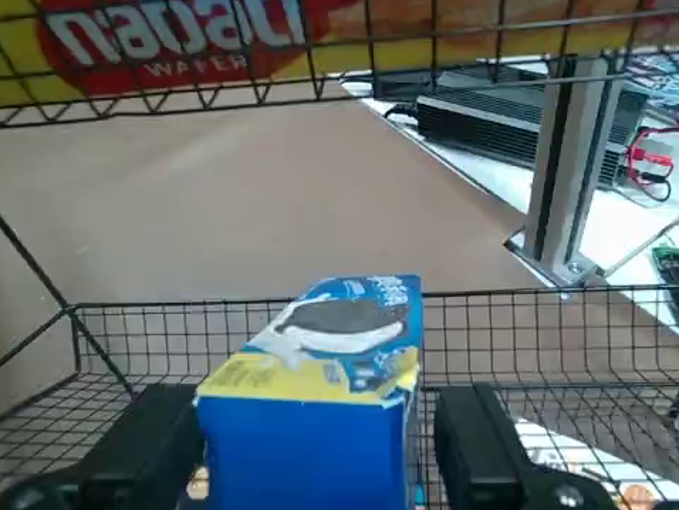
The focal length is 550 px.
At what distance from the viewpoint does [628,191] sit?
58.1 cm

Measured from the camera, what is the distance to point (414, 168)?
654mm

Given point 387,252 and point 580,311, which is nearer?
point 580,311

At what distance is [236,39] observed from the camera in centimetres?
11.5

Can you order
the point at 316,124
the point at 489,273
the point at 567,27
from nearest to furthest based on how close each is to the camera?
the point at 567,27
the point at 489,273
the point at 316,124

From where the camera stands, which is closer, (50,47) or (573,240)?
(50,47)

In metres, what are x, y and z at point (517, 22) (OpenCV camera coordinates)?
(0.036, -0.046, 0.106)

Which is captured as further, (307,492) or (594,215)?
(594,215)

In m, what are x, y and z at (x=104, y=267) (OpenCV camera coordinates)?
(-0.256, 0.013, 0.607)

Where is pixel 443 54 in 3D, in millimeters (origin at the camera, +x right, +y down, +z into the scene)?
(23, -43, 116)

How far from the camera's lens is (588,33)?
108 millimetres

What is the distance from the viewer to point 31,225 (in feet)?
2.211

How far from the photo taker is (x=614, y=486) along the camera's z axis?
0.338m

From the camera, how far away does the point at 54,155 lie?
2.537ft

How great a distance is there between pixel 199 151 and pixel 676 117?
23.85 inches

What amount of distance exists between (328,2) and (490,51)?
0.036 meters

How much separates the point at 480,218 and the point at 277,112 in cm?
34.8

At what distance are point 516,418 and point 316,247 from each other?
0.276 metres

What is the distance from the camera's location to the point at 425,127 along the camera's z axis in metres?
0.682

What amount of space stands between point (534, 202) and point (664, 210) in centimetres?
18.0

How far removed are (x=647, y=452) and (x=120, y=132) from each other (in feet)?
2.436

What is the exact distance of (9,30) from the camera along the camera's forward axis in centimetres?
11.2

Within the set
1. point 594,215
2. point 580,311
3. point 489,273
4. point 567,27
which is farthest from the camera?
point 594,215
